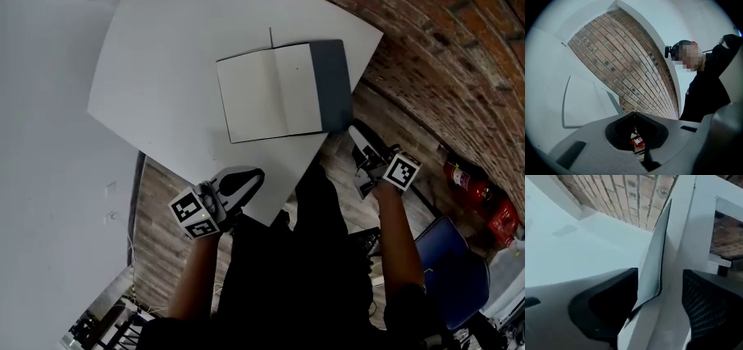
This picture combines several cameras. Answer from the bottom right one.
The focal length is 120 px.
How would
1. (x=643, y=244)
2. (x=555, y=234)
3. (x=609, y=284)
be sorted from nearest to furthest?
(x=609, y=284) → (x=643, y=244) → (x=555, y=234)

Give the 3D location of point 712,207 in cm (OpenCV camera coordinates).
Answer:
(12.6, -8.0, 14.7)

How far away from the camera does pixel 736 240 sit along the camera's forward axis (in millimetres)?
437

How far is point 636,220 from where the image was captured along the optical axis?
2.527ft

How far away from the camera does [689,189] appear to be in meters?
0.14

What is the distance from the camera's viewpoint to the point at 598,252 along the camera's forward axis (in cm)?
112.8

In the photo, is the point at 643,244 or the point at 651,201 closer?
the point at 651,201

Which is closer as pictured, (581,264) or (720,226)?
(720,226)

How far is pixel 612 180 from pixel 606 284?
1.492 ft

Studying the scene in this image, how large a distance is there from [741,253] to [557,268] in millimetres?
1555

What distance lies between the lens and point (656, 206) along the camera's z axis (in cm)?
44.9

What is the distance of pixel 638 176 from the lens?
0.30 meters

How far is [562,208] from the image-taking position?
0.74 meters

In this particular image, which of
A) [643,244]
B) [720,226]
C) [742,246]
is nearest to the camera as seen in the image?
[720,226]

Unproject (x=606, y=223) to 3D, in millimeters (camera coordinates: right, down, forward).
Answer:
(-245, -312, 973)

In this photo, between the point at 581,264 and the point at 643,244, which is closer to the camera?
the point at 643,244

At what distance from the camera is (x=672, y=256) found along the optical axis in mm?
154

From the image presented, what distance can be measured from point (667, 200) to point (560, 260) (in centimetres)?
118.2

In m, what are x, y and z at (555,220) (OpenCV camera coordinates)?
(-0.755, -0.328, 1.015)

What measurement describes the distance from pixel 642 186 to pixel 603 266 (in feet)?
2.92

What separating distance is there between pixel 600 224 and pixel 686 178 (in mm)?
932

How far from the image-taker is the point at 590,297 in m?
0.06
